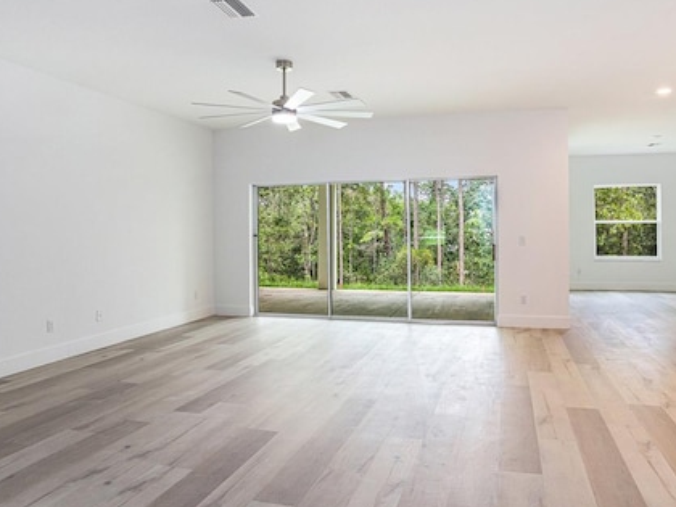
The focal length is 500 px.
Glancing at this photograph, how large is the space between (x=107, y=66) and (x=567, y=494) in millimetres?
4903

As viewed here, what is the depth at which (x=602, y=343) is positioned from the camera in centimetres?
537

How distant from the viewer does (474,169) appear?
644 cm

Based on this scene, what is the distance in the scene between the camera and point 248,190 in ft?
24.5

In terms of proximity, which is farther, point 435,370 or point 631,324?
point 631,324

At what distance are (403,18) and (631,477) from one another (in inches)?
124

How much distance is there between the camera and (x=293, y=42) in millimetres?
3984

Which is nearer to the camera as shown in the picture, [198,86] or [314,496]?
[314,496]

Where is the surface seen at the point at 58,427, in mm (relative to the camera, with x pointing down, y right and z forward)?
(1103, -1770, 3410)

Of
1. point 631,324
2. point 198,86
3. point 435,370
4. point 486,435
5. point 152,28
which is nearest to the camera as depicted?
point 486,435

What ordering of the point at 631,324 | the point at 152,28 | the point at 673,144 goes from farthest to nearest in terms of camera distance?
the point at 673,144, the point at 631,324, the point at 152,28

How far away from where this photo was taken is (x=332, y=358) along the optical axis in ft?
16.5

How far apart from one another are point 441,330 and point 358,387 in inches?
96.4

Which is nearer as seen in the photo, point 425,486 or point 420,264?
point 425,486

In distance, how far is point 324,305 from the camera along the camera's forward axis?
7917 mm

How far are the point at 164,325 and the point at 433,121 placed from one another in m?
4.41

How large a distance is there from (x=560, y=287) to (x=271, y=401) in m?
4.18

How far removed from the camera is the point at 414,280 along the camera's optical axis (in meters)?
6.88

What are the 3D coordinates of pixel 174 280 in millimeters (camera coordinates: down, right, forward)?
(349, -2137, 6844)

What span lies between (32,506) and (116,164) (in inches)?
164

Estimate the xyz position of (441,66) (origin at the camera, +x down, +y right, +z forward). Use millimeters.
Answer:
(-1748, 979, 4535)

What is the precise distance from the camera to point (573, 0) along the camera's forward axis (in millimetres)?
3126

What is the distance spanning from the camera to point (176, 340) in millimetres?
5946
